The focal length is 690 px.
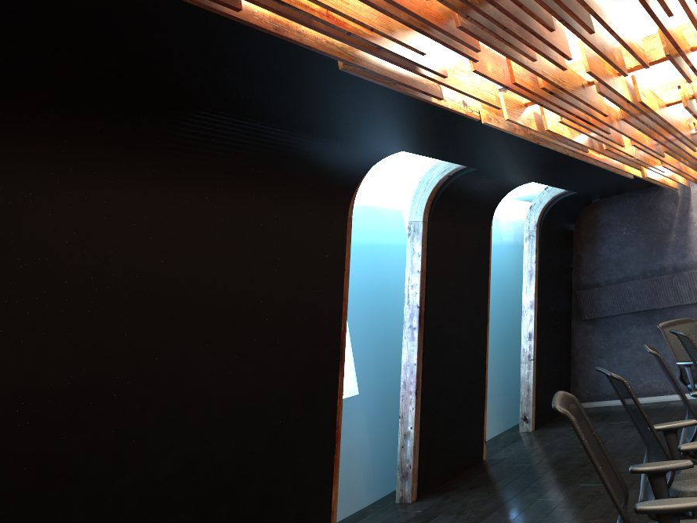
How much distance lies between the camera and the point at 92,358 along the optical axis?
3992 mm

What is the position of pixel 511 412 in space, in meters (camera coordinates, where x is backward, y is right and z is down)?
(-10.62, 2.41, 2.18)

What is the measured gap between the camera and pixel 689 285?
399 inches

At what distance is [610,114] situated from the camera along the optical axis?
17.8 feet

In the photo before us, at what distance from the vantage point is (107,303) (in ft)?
13.2

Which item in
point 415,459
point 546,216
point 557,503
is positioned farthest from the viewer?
point 546,216

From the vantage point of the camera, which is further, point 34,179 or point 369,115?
point 369,115

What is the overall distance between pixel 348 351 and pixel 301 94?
424 cm

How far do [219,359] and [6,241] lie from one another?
5.67ft

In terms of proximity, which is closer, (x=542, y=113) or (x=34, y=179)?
(x=34, y=179)

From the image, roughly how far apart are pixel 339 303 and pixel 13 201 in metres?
2.97

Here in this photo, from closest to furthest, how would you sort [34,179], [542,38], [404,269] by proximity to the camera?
[542,38] < [34,179] < [404,269]

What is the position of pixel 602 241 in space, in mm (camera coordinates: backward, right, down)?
(-10841, 3987, -311)

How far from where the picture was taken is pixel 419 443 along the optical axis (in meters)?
7.25

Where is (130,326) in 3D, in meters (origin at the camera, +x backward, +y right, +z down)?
(-4.18, -1.28, 0.37)

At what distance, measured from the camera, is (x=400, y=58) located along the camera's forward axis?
3245mm

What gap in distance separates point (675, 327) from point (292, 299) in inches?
192

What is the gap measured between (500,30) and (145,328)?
2694 millimetres

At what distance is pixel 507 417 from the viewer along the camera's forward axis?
34.3 feet

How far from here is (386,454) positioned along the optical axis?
781cm

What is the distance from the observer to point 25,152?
3.47 metres

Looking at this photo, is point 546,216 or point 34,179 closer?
point 34,179

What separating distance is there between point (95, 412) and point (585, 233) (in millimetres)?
8755
